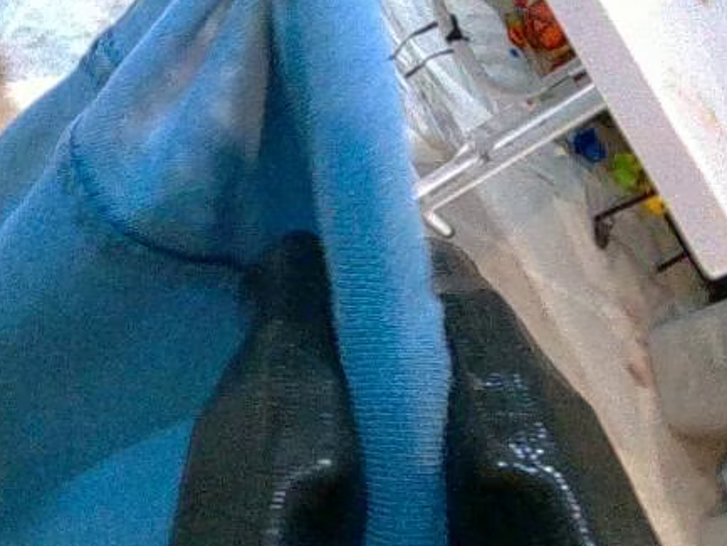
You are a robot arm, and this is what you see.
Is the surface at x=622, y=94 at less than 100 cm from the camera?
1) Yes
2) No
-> 1
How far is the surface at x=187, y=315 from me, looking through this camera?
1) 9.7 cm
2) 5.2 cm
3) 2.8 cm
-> 1
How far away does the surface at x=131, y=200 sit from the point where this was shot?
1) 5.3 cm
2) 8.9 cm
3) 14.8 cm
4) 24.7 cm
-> 2
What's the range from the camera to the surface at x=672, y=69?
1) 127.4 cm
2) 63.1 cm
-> 2
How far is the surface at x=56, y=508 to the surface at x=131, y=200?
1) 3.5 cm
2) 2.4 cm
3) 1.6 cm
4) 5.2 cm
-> 4
